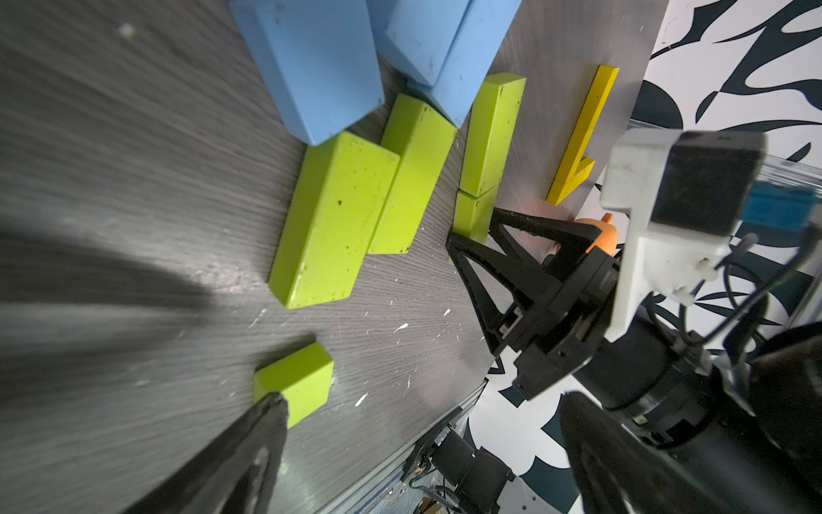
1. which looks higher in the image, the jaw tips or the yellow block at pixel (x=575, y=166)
the yellow block at pixel (x=575, y=166)
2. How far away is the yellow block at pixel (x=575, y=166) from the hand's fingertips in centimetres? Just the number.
35.9
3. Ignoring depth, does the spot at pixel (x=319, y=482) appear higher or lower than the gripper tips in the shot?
lower
